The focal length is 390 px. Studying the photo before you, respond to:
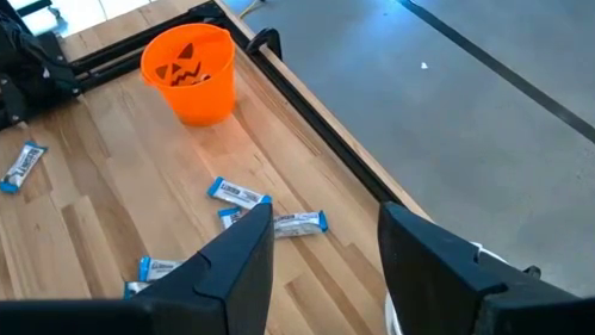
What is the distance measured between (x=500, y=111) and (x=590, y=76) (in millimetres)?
532

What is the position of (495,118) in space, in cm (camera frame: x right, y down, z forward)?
(89.1, -22.1, 173.0)

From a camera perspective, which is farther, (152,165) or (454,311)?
(152,165)

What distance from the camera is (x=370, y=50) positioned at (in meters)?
1.99

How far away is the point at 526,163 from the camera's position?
1.60 m

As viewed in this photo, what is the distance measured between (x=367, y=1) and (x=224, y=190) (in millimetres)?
1968

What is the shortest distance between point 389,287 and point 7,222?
2.213 ft

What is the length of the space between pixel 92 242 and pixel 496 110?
173.7cm

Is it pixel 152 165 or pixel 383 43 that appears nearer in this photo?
pixel 152 165

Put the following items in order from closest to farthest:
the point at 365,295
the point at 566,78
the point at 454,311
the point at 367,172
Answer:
the point at 454,311 → the point at 365,295 → the point at 367,172 → the point at 566,78

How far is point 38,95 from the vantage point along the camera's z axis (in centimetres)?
67.1

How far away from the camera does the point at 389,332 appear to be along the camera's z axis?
47.1 cm

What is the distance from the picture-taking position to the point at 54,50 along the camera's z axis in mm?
734

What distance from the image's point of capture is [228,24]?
78.0cm

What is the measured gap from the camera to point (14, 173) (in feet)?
2.03

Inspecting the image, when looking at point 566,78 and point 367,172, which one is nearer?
point 367,172

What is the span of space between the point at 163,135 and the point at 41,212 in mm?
219

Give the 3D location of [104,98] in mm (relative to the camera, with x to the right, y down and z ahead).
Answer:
(-360, -129, 711)

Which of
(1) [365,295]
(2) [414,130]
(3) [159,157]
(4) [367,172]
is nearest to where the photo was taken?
(1) [365,295]

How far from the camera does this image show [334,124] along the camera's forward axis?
64.9 cm

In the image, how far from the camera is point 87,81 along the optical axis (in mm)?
718

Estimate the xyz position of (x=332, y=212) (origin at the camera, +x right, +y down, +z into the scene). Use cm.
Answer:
(5.1, 6.6, 57.6)

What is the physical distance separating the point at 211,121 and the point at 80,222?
25.6 cm
